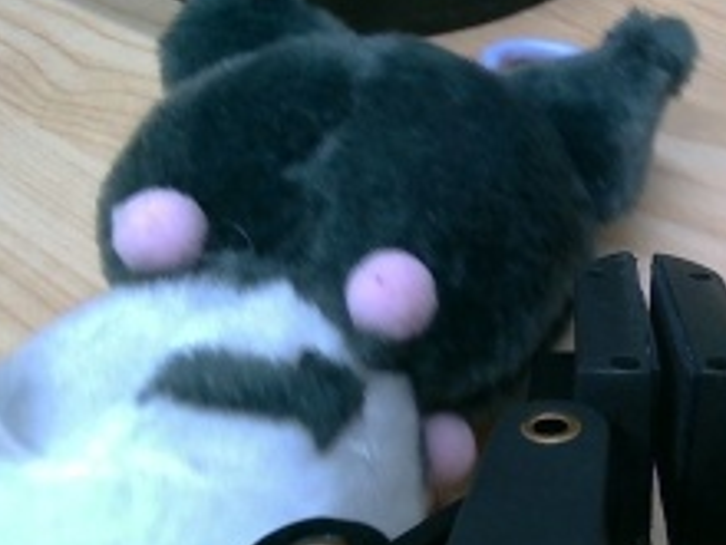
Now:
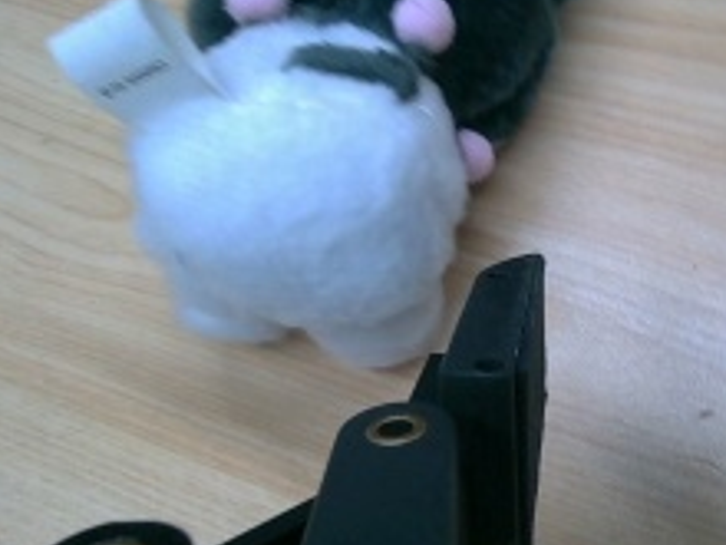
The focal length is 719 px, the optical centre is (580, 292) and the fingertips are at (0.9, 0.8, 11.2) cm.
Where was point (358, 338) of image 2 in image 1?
out of view
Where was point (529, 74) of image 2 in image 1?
[545, 335]
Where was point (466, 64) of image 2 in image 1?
[452, 341]
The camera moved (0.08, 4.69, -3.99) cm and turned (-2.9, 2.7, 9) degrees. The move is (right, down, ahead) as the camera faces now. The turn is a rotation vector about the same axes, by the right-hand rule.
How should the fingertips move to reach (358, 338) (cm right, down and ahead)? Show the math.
Match in image 1: out of view, so can't triangulate
Depth ≈ 12.2 cm
Right of the camera = (x - centre x) * depth / focal length = (358 - 580) * 12.2 / 719 = -3.8 cm
Down from the camera = (y - centre y) * depth / focal length = (338 - 292) * 12.2 / 719 = 0.8 cm
Offset = (right, down, depth) - fingertips = (-3.8, 0.8, 12.2) - (0.9, 0.8, 11.2) = (-4.7, 0.0, 1.0) cm
Between the fingers? maybe
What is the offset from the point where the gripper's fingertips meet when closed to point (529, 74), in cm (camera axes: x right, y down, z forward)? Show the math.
Match in image 1: (545, 335)
Lens distortion: small
Without the rotation = (545, 335) rotated by (2.9, -2.7, -9) degrees = (515, 306)
Shift in y = 306 - 74 = 232 px
Pixels from centre = 306 - 292 = 14 px
Depth = (focal length * move down - pixels from centre * move ahead) / shift = (719 * 4.69 - 14 * (-3.99)) / 232 = (3372.11 - (-55.86)) / 232 = 3427.97 / 232 = 14.8 cm
Right of the camera = (x - centre x) * depth / focal length = (529 - 580) * 14.8 / 719 = -1.0 cm
Down from the camera = (y - centre y) * depth / focal length = (74 - 292) * 14.8 / 719 = -4.5 cm
Offset = (right, down, depth) - fingertips = (-1.0, -4.5, 14.8) - (0.9, 0.8, 11.2) = (-1.9, -5.3, 3.6) cm
Between the fingers? no
